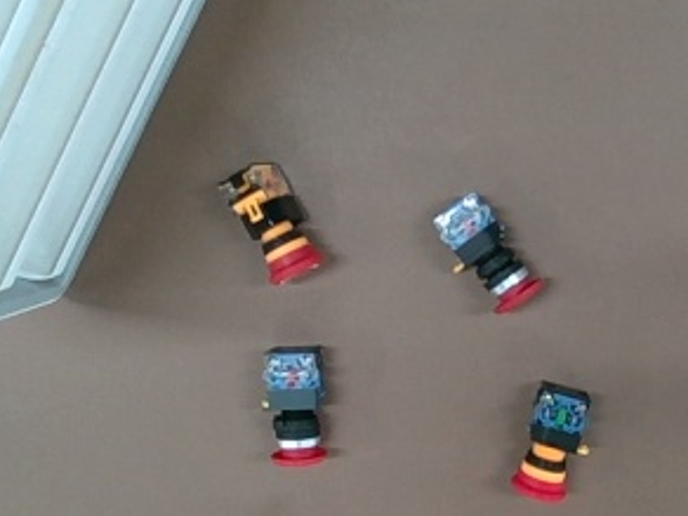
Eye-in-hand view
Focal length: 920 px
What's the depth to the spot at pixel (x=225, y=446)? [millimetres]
It's about 656 millimetres away.

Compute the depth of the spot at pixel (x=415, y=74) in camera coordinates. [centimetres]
Its depth is about 60.8 centimetres.

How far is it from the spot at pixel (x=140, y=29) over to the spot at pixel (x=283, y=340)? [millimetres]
Roughly 218 millimetres in a straight line.

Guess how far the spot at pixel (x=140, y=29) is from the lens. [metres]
Roughly 0.574 metres.

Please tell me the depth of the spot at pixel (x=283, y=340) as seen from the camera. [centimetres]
Close to 64.2 centimetres.

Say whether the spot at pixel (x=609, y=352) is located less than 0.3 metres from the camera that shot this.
No.

